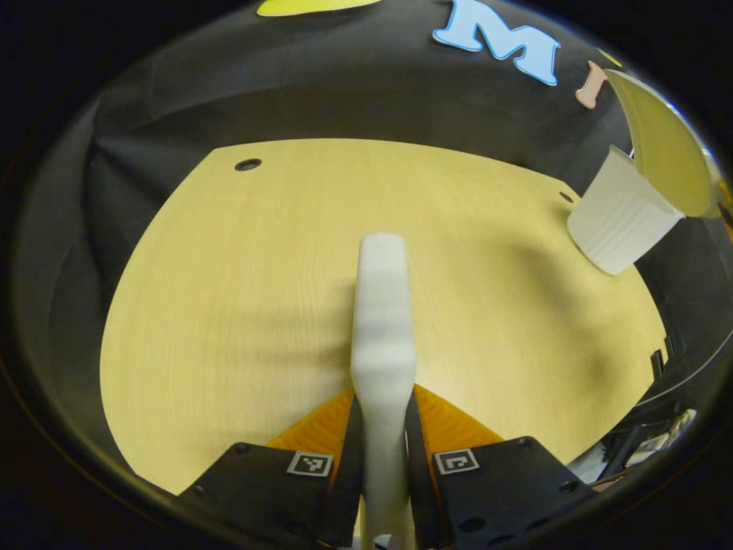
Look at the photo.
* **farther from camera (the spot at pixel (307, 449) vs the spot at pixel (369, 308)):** spot at pixel (369, 308)
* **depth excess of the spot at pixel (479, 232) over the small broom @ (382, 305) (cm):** 22.7
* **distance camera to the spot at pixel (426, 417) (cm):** 10.5
